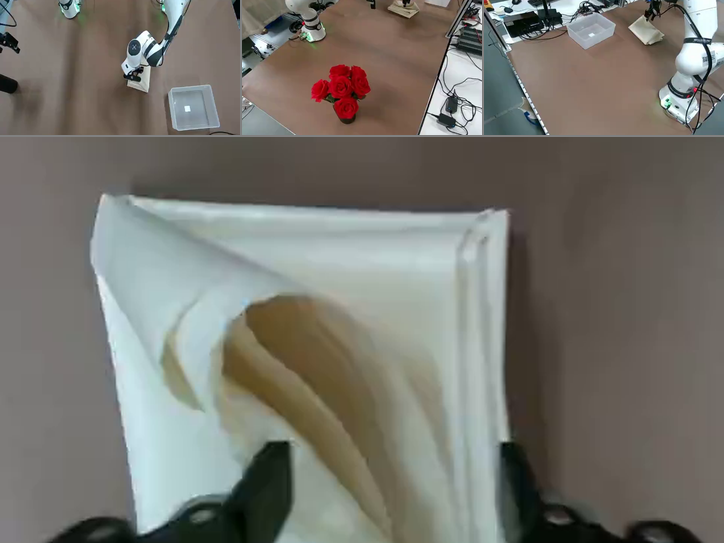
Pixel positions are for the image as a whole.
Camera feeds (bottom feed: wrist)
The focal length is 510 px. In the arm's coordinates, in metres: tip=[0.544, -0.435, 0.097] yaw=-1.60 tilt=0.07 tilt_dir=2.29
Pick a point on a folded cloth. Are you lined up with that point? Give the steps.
Folded cloth: pixel (397, 243)
Where the gripper would land: (415, 383)
Gap right in the image ≈ -0.008 m
Gap up in the image ≈ 0.062 m
Image right, in the arm's axes = (cos(yaw), sin(yaw)) = (cos(-1.60), sin(-1.60)) = (-0.029, -1.000)
Image up, in the arm's axes = (-sin(yaw), cos(yaw)) = (1.000, -0.029)
Move = gap right * image right + gap up * image up = -0.008 * (-0.029, -1.000) + 0.062 * (1.000, -0.029) = (0.062, 0.006) m
New position = tip + move = (0.544, -0.435) + (0.062, 0.006) = (0.606, -0.429) m
Length of the move = sqrt(0.062^2 + 0.006^2) = 0.062 m
Lined up (within 0.02 m)? 0.062 >= 0.02, so no
